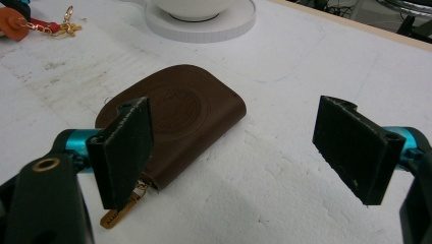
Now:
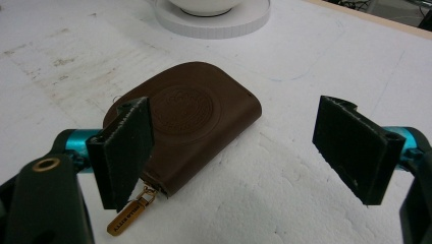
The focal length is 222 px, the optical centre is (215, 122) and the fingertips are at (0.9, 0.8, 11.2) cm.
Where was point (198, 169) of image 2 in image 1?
[186, 164]
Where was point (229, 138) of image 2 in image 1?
[216, 136]
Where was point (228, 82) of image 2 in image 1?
[215, 84]
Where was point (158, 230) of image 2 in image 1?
[149, 222]
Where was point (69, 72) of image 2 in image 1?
[61, 76]
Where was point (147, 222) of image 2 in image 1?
[138, 215]
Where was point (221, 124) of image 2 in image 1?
[208, 122]
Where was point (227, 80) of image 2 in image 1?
[214, 82]
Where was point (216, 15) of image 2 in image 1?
[204, 20]
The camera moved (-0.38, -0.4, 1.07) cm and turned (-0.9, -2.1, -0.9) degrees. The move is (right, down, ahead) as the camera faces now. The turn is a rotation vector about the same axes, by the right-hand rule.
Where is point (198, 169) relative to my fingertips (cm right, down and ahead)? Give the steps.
Match in image 1: (186, 164)
Lens distortion: small
With the camera's turn undone = (186, 164) rotated by (0.9, 2.1, 0.9) degrees = (194, 160)
Shift in y = 160 − 169 = -9 px, too small to triangulate
Depth by eye ≈ 15.0 cm
Right of the camera = (x − centre x) × depth / focal length = (198 − 215) × 15.0 / 222 = -1.1 cm
Down from the camera = (y − centre y) × depth / focal length = (169 − 122) × 15.0 / 222 = 3.2 cm
Offset = (right, down, depth) − fingertips = (-1.1, 3.2, 15.0) − (0.9, 0.8, 11.2) = (-2.0, 2.4, 3.8) cm
Would closing now pinch that exact spot? no
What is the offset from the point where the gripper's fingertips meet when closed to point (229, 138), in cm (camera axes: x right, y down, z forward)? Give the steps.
Match in image 1: (216, 136)
Lens distortion: small
With the camera's turn undone = (216, 136) rotated by (0.9, 2.1, 0.9) degrees = (224, 133)
Shift in x = 224 − 229 = -5 px, too small to triangulate
Depth by eye ≈ 16.3 cm
Right of the camera = (x − centre x) × depth / focal length = (229 − 215) × 16.3 / 222 = 1.0 cm
Down from the camera = (y − centre y) × depth / focal length = (138 − 122) × 16.3 / 222 = 1.2 cm
Offset = (right, down, depth) − fingertips = (1.0, 1.2, 16.3) − (0.9, 0.8, 11.2) = (0.1, 0.4, 5.1) cm
Would closing now pinch that exact spot? no
